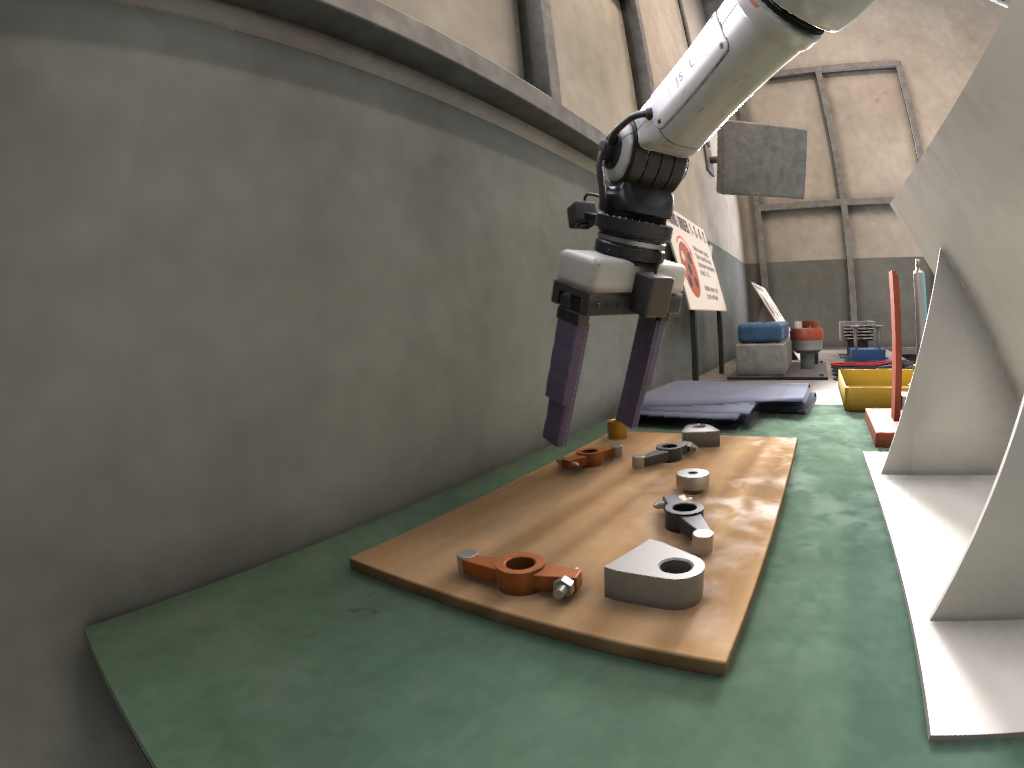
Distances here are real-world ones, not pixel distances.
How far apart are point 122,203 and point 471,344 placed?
1.178 ft

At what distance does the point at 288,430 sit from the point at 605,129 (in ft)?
2.527

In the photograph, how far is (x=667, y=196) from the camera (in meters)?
0.409

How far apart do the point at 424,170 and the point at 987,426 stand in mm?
586

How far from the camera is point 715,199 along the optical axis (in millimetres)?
1646

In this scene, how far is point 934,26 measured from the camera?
138.0cm

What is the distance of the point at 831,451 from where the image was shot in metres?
0.485

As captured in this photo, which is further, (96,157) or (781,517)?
(781,517)

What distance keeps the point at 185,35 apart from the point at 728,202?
2038 mm

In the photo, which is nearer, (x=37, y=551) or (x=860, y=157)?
(x=37, y=551)

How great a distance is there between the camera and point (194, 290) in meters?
0.288

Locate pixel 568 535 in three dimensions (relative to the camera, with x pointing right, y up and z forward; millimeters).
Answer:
(38, -103, 335)

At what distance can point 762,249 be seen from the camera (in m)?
2.071

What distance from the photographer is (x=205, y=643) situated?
215 millimetres

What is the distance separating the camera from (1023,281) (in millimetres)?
204

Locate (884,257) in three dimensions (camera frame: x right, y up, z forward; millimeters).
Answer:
(1630, 553, 1783)

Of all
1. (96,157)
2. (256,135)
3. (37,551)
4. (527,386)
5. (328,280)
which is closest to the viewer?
(37,551)

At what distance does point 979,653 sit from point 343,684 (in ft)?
0.941

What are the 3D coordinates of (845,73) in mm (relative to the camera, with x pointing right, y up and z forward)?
(1543, 1437, 1711)

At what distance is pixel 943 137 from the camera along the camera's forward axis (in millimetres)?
211

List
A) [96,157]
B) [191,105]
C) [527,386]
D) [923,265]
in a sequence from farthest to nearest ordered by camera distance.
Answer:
[923,265] > [527,386] > [191,105] > [96,157]

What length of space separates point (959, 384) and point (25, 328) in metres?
0.682

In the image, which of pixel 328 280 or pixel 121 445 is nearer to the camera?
pixel 121 445
